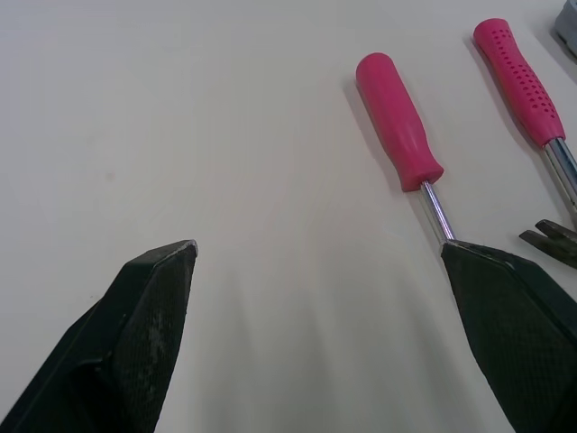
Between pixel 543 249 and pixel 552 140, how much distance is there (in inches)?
2.71

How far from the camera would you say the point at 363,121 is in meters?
0.205

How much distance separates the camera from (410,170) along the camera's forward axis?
0.593 ft

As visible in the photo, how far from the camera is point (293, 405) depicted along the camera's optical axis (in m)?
0.136

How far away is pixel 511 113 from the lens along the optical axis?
218 millimetres

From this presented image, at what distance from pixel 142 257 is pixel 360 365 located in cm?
10.5

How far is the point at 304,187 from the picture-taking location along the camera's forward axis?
0.596ft

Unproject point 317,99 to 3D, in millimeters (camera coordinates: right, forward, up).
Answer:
(17, 209, 70)

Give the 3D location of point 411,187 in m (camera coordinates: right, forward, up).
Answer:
(0.063, 0.184, 0.016)

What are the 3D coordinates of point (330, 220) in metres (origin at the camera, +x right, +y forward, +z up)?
(0.020, 0.174, -0.002)

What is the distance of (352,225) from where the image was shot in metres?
0.174

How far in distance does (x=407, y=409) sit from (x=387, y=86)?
0.524 feet

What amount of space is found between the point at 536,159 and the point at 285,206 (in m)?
0.151

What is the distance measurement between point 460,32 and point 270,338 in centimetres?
24.4

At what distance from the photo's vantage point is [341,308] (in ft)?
0.511

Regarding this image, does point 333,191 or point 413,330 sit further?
point 333,191

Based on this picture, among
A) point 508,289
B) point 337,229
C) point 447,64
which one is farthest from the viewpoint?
point 447,64

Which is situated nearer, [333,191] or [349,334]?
[349,334]

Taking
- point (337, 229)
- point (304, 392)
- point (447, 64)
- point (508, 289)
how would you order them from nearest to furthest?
1. point (508, 289)
2. point (304, 392)
3. point (337, 229)
4. point (447, 64)

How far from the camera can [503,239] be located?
17.8cm

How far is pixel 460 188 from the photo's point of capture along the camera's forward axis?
0.191 metres

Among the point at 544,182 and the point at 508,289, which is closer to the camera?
the point at 508,289
